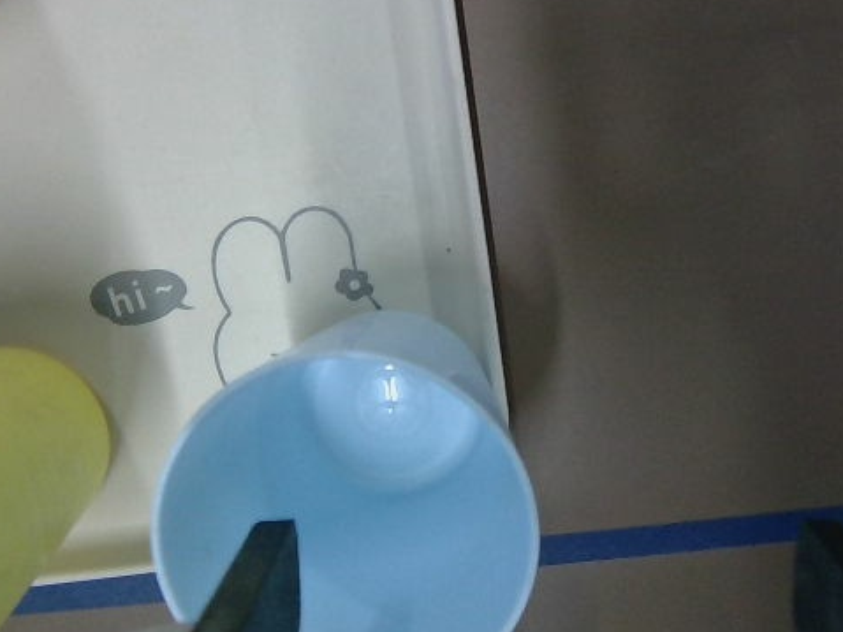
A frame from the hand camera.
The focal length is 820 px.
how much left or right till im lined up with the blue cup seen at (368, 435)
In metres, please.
left by 0.050 metres
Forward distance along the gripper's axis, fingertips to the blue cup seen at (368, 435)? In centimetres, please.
8.6 centimetres
